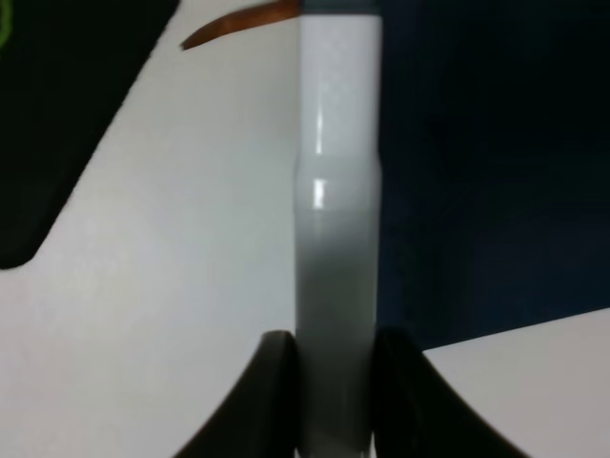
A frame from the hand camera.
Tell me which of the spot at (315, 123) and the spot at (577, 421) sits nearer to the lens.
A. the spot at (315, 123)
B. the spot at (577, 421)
A
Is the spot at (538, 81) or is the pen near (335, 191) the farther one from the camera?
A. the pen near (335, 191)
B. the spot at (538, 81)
B
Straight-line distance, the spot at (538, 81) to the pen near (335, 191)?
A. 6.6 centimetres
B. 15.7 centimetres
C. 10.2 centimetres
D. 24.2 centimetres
B
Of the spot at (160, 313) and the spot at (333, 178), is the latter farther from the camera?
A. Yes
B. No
B
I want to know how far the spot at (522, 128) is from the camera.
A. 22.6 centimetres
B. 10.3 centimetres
A
